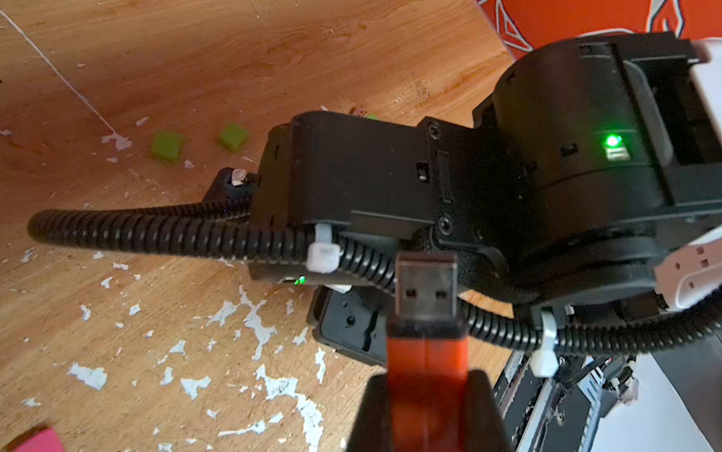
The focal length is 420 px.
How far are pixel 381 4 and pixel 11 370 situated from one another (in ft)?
1.504

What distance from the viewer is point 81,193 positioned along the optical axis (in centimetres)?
30.8

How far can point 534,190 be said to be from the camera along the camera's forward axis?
145 millimetres

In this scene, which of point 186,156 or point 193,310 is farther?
point 186,156

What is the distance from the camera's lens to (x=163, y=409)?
0.299 meters

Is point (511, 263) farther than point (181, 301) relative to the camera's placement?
No

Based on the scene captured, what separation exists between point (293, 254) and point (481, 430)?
83 mm

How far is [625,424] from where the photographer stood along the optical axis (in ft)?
1.659

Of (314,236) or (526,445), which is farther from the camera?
(526,445)

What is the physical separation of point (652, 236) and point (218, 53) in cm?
36.7

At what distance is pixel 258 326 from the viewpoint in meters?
0.337

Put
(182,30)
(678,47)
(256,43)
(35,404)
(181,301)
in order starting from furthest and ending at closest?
(256,43)
(182,30)
(181,301)
(35,404)
(678,47)

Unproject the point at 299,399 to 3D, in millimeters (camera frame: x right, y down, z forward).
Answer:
(-39, 112, 337)

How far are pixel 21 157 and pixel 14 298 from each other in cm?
8.1

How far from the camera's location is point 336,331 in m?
0.285

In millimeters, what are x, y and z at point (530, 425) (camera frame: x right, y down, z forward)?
(172, 184, 435)

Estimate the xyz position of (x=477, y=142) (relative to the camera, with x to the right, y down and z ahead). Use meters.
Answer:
(0.050, -0.033, 0.172)

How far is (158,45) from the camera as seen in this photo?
1.179 ft

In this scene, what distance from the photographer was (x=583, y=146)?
0.134m

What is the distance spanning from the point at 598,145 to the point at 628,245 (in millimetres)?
32

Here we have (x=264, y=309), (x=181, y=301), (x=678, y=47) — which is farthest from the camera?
(x=264, y=309)

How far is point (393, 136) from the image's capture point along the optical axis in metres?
0.162

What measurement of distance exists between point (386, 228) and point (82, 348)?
8.81 inches
